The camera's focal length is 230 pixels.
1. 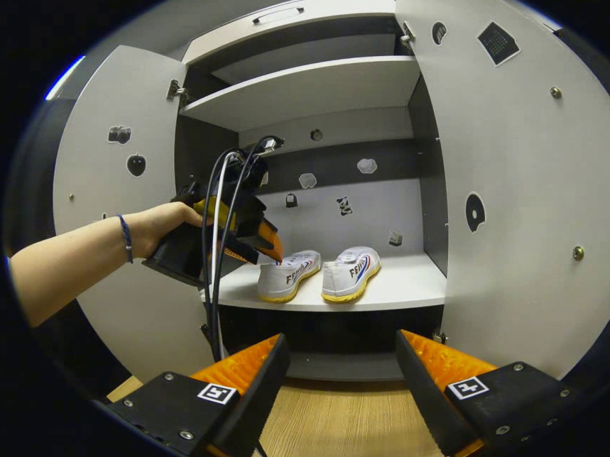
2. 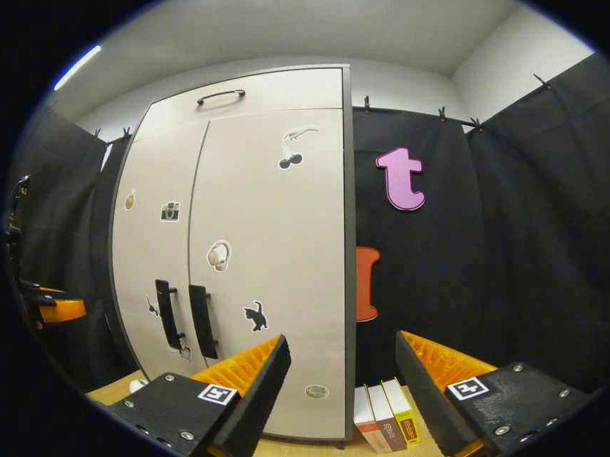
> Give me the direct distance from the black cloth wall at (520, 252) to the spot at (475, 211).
Around 29.3 cm, point to point.
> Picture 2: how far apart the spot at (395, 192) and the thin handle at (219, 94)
About 73.0 cm, straight-line.
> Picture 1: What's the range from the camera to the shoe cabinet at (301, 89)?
Its depth is about 38.5 cm.
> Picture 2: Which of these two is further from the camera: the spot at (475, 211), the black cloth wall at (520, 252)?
Farther: the spot at (475, 211)
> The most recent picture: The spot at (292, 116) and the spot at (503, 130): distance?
Close to 96.3 cm.
